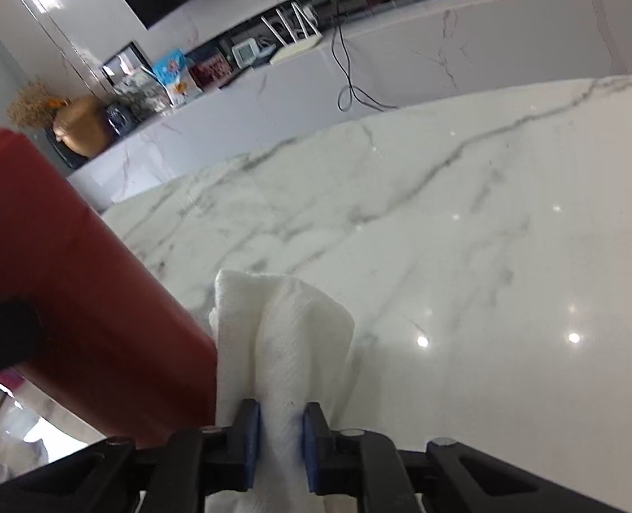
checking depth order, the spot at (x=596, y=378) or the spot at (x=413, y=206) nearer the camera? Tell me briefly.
The spot at (x=596, y=378), I think.

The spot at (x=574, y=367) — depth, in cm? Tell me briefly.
14.9cm from the camera.

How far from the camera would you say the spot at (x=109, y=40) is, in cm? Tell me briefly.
177.4cm or so.

